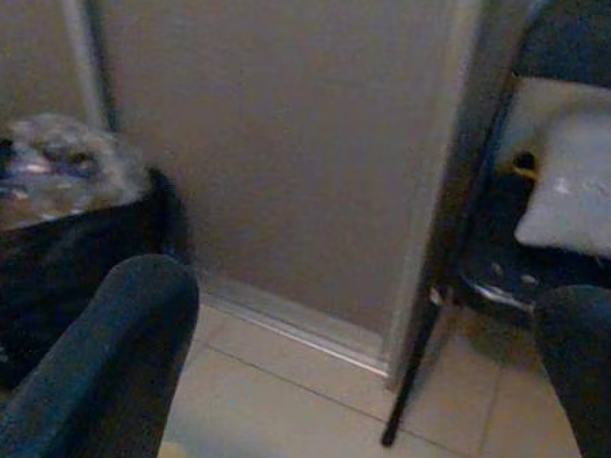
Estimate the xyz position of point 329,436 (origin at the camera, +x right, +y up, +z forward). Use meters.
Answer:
(0.040, -0.347, 0.920)

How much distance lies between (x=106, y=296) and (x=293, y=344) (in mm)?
1022

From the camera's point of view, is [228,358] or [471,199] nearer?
[471,199]

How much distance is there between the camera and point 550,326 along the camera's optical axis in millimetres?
96

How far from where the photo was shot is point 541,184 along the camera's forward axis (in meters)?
0.789

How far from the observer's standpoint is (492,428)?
943 millimetres

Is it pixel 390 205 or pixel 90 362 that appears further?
pixel 390 205

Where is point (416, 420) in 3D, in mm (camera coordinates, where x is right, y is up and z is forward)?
(192, -332, 953)

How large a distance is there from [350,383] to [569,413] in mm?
955

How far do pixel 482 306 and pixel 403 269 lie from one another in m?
0.179

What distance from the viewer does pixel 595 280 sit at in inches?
28.35

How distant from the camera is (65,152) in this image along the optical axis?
3.129 feet

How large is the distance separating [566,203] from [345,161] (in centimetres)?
31.3

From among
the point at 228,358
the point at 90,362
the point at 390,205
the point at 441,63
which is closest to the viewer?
the point at 90,362

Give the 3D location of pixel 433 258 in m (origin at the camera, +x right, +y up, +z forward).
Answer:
(0.200, -0.047, 0.869)

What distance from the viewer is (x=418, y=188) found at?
0.801 m

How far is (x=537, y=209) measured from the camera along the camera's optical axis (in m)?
0.744

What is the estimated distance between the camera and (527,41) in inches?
32.51

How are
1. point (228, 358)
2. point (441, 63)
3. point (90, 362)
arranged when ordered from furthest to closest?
point (228, 358) > point (441, 63) > point (90, 362)

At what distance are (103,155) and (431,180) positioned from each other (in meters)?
0.547

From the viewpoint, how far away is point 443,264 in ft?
2.714

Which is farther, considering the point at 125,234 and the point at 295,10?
the point at 125,234

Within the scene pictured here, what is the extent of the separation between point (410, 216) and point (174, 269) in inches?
30.05
